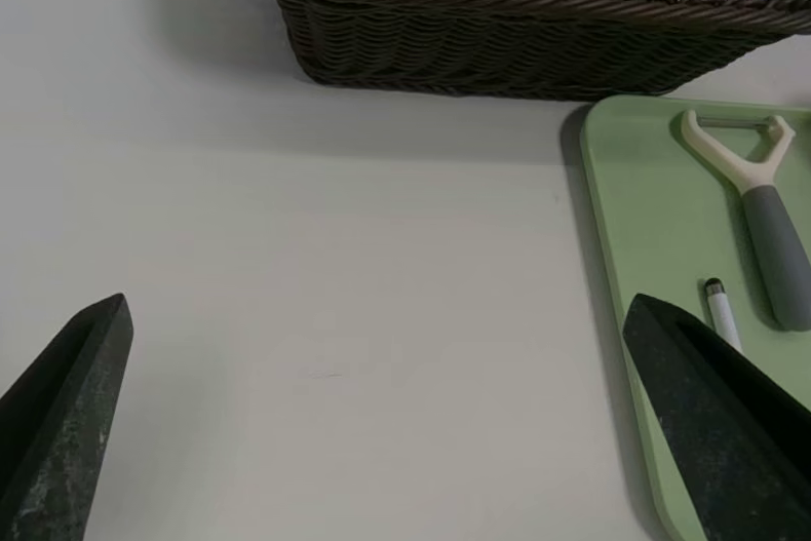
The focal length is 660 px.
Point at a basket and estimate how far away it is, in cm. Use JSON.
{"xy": [533, 33], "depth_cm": 32.6}
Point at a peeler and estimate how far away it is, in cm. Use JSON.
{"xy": [798, 300], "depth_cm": 33.9}
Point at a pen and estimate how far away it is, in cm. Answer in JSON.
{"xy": [720, 308], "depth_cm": 34.6}
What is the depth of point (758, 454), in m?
0.085
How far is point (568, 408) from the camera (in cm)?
32.2
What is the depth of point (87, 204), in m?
0.339
